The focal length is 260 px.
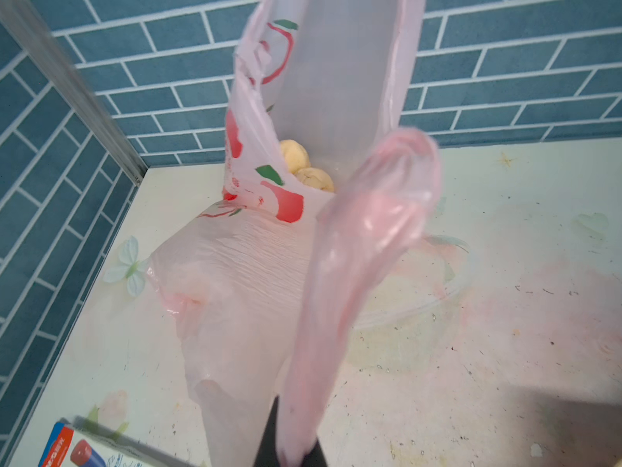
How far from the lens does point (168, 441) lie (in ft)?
0.88

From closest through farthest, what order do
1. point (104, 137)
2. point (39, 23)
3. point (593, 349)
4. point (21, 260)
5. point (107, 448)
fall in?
point (107, 448), point (593, 349), point (21, 260), point (39, 23), point (104, 137)

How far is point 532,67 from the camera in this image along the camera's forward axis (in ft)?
1.32

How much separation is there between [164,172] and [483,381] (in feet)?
1.96

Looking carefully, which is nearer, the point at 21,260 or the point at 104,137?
the point at 21,260

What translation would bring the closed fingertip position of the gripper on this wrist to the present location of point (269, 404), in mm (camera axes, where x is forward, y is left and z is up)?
(177, 37, -117)

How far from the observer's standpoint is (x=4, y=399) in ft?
1.00

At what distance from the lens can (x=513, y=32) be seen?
1.217 feet

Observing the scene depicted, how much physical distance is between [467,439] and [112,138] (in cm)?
67.5

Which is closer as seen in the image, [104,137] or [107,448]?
[107,448]

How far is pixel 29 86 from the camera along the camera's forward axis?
1.187 ft

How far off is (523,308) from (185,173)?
57.1 cm

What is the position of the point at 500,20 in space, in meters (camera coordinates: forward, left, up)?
(0.360, -0.228, 0.243)

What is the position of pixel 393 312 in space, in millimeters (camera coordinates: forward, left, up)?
(330, -101, -93)

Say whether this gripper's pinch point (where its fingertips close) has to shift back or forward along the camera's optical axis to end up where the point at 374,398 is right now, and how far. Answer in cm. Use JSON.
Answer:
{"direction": "forward", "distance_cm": 19.0}

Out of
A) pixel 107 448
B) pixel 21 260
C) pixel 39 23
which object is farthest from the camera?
pixel 39 23

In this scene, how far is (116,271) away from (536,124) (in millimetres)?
714

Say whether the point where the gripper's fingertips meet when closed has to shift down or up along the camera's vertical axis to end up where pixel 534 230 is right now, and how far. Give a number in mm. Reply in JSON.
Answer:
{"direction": "up", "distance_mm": 58}

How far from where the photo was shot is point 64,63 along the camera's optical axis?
0.39m

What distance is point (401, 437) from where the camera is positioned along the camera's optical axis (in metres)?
0.26

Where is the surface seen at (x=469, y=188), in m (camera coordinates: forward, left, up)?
(0.435, -0.243, 0.062)

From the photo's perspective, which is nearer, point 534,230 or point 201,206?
point 534,230

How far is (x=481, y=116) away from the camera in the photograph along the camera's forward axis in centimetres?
45.5

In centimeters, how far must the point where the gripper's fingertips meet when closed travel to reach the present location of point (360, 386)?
23.1

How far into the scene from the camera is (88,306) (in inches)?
14.47

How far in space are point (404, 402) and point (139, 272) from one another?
40.9 centimetres

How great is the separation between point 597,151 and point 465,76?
0.25 meters
